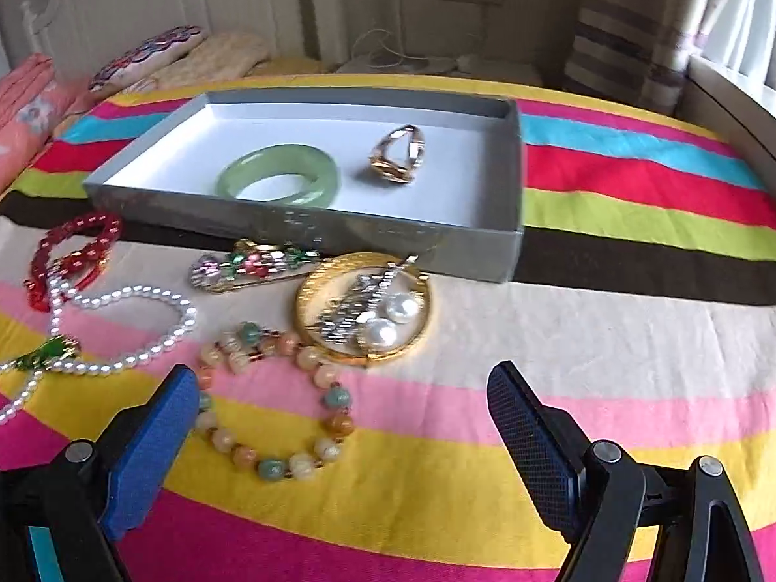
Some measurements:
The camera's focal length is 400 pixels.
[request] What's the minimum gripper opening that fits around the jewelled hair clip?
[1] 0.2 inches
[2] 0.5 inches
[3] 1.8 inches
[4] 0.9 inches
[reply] [4]
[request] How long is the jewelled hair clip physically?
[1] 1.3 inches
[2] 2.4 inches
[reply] [2]
